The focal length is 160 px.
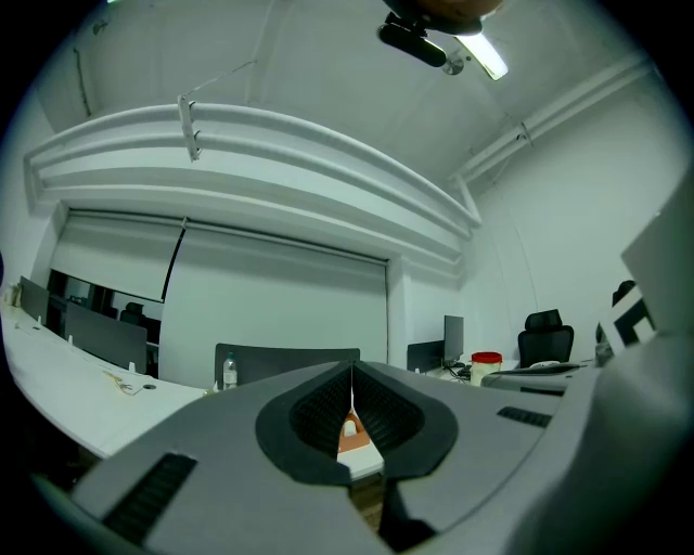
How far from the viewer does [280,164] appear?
3.434ft

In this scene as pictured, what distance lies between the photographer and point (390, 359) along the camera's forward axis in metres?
1.343

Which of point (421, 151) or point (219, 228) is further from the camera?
point (421, 151)

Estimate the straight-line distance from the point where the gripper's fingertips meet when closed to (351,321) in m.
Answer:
1.252

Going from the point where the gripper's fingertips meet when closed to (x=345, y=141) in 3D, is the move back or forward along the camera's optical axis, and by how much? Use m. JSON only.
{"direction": "forward", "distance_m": 0.616}

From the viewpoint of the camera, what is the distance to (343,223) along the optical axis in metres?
1.304

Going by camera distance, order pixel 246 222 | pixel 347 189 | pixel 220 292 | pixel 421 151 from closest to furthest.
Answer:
pixel 220 292
pixel 246 222
pixel 347 189
pixel 421 151

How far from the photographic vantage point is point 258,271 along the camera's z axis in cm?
111.6

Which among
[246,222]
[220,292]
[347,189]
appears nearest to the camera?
[220,292]

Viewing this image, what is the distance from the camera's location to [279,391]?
66mm

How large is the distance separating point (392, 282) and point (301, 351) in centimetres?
103.4

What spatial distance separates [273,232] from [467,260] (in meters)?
2.193

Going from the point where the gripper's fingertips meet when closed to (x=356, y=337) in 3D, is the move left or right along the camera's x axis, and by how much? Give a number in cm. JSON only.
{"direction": "right", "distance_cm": 5.5}

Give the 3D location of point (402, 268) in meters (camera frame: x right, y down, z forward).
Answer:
(0.495, -0.102, 1.451)

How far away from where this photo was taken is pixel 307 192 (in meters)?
1.086

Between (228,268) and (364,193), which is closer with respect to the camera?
(228,268)

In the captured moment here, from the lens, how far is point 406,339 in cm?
125.1

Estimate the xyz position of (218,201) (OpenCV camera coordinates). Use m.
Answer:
(-0.899, -0.544, 0.894)

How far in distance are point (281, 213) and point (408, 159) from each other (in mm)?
1936

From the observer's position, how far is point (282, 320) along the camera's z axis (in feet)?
3.611

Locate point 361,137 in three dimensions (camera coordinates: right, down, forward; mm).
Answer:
(160, -1746, 1629)

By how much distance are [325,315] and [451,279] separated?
1572 mm

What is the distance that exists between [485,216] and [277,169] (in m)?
2.328

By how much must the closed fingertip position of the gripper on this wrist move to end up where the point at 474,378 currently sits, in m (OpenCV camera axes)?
(0.745, 0.543, 0.638)

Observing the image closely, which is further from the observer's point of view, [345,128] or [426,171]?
[426,171]

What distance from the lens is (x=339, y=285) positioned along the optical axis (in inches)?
53.93

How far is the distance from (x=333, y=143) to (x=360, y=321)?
1273mm
